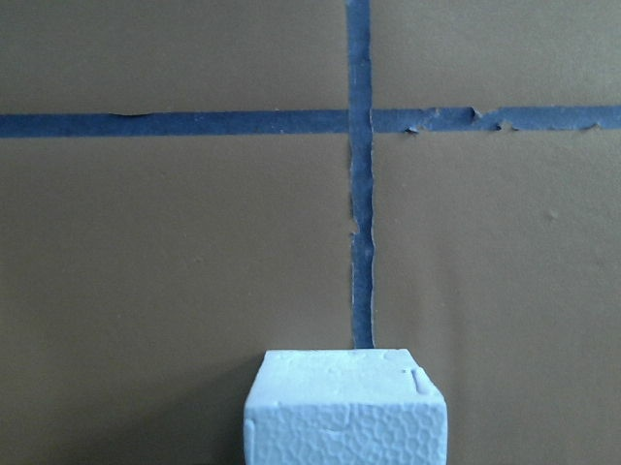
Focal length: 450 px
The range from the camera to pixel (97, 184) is 18.8cm.
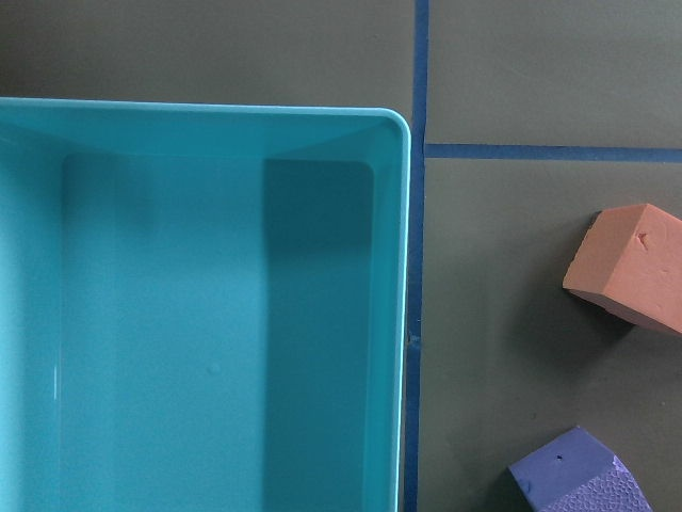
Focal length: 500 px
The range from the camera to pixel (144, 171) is 34.8cm.
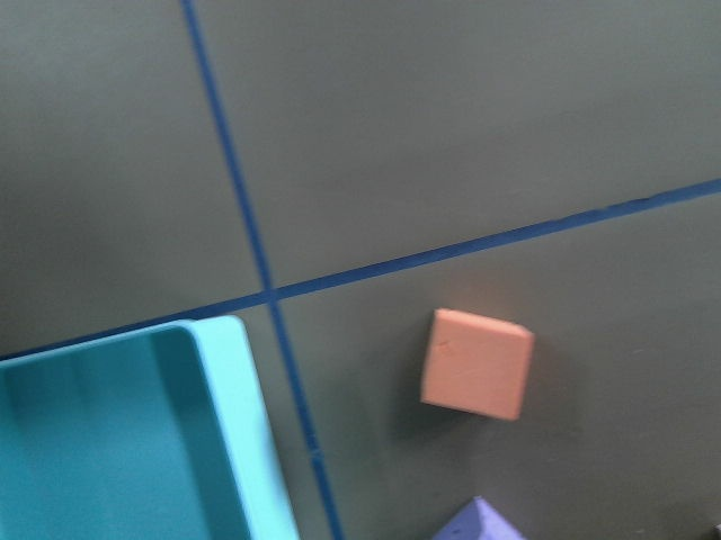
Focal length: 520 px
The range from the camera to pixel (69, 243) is 44.4cm.
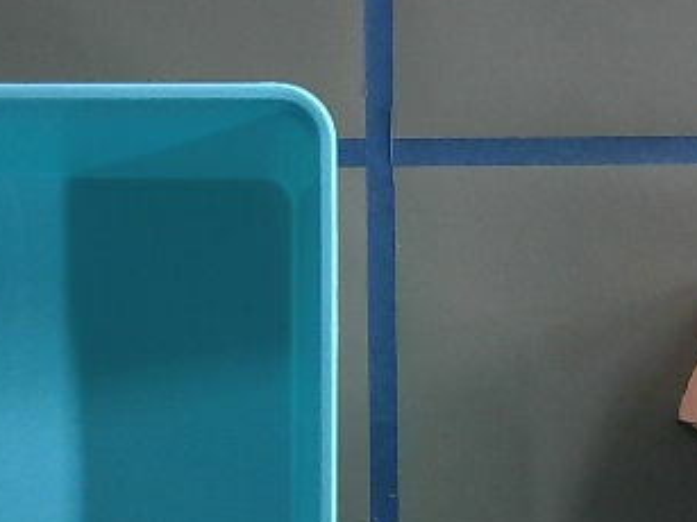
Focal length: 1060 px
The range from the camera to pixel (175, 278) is 36.6cm.
